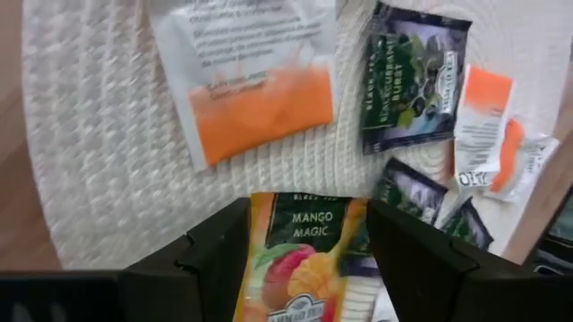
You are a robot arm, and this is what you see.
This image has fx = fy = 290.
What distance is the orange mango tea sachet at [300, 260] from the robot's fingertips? About 1.2 inches from the orange mango tea sachet at [300, 260].
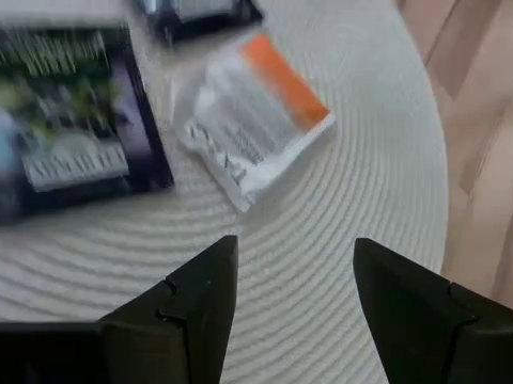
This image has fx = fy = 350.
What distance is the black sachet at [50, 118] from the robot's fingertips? About 4.2 inches from the black sachet at [50, 118].
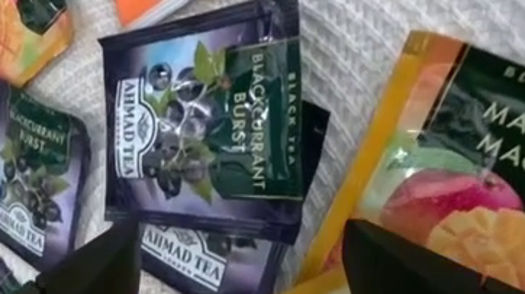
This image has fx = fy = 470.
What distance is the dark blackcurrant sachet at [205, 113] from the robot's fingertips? About 1.9 inches from the dark blackcurrant sachet at [205, 113].
